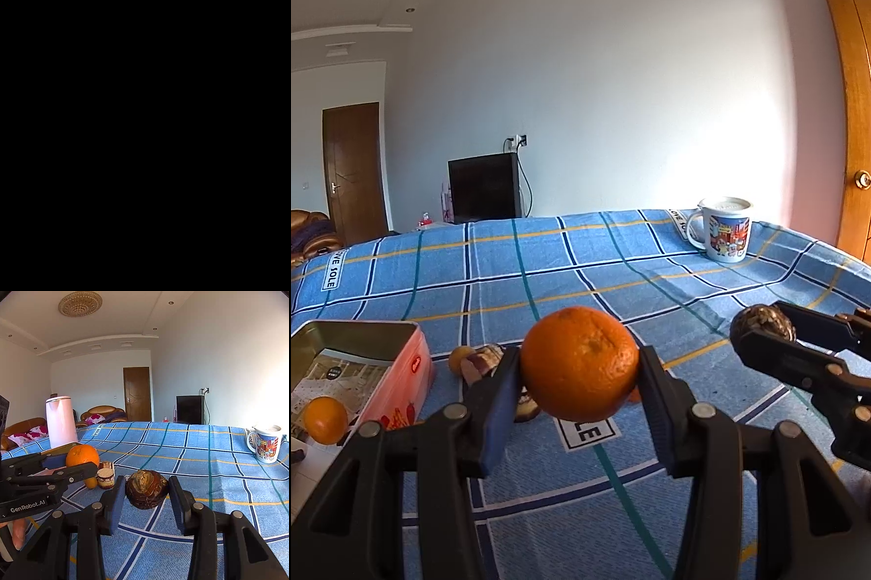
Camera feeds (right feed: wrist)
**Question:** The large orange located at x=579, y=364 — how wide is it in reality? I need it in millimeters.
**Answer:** 42 mm

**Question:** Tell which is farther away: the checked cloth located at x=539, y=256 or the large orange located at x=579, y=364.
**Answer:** the checked cloth

